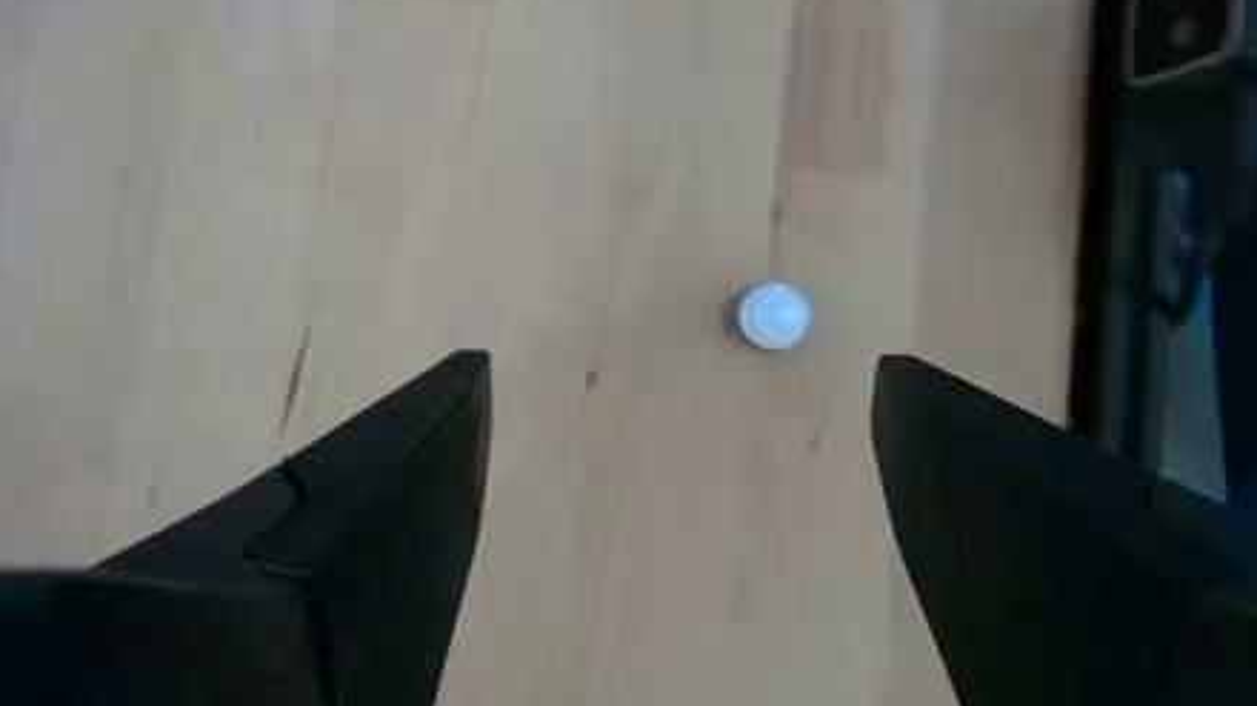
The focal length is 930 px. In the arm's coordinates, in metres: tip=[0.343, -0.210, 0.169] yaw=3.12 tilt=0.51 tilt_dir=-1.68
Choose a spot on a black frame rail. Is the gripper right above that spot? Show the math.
Black frame rail: at (1135, 138)
Where the gripper would land: (602, 387)
Gap right in the picture: about 0.163 m
Gap up in the picture: about 0.075 m
Picture right, in the arm's axes = (cos(yaw), sin(yaw)) = (cos(3.12), sin(3.12)) = (-1.000, 0.022)
Picture up, in the arm's axes = (-sin(yaw), cos(yaw)) = (-0.022, -1.000)
Move = gap right * picture right + gap up * picture up = 0.163 * (-1.000, 0.022) + 0.075 * (-0.022, -1.000) = (-0.165, -0.071) m
New position = tip + move = (0.343, -0.210) + (-0.165, -0.071) = (0.178, -0.281) m
Length of the move = sqrt((-0.165)^2 + (-0.071)^2) = 0.180 m
Lined up (within 0.02 m)? 0.180 >= 0.02, so no
